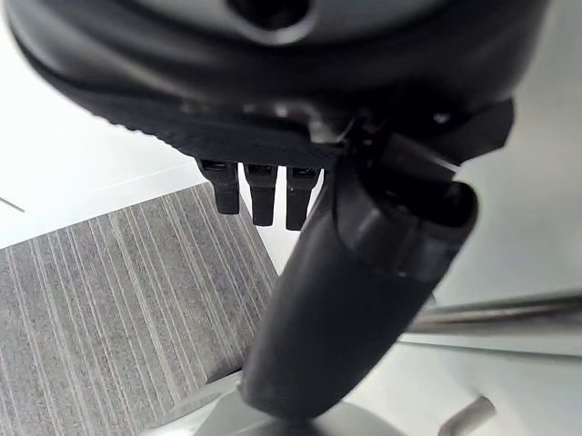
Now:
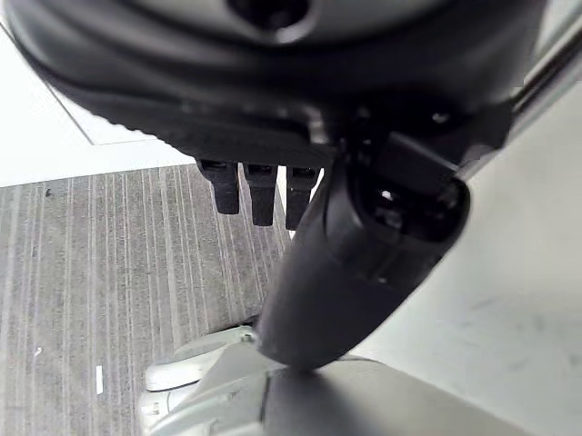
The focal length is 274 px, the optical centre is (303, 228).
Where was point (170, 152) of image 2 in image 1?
[118, 197]
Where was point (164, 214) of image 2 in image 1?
[127, 267]
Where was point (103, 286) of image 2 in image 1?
[81, 364]
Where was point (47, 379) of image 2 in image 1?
out of view
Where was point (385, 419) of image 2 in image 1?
out of view
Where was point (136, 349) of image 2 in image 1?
[137, 421]
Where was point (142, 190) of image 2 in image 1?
[96, 245]
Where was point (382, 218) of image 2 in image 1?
on the gripper
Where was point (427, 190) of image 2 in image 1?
on the gripper
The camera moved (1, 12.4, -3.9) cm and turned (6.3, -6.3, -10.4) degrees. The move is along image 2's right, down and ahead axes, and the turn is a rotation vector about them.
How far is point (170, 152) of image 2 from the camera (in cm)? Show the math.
Match in image 1: (118, 197)
Lens distortion: small
Without the rotation = (118, 197) rotated by (-6.3, 6.3, 10.4) degrees = (166, 200)
Disparity in y = 200 − 152 = 48 px
Pixels from centre = 200 − 228 = -28 px
Depth = (focal length × move down − pixels from centre × move ahead) / disparity = (274 × 12.4 − (-28) × (-3.9)) / 48 = (3397.6 − 109.2) / 48 = 3288.4 / 48 = 68.5 cm
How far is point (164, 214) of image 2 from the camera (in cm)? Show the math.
Match in image 1: (127, 267)
Lens distortion: small
Without the rotation = (127, 267) rotated by (-6.3, 6.3, 10.4) degrees = (158, 266)
Disparity in y = 266 − 214 = 52 px
Pixels from centre = 266 − 228 = 38 px
Depth = (focal length × move down − pixels from centre × move ahead) / disparity = (274 × 12.4 − 38 × (-3.9)) / 52 = (3397.6 − (-148.2)) / 52 = 3545.8 / 52 = 68.2 cm
